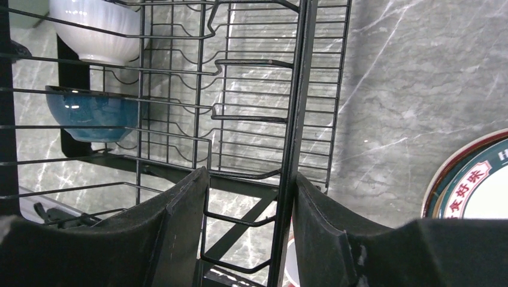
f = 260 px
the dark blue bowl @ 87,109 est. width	7 centimetres
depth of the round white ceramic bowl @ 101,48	33 centimetres
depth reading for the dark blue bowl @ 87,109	34 centimetres
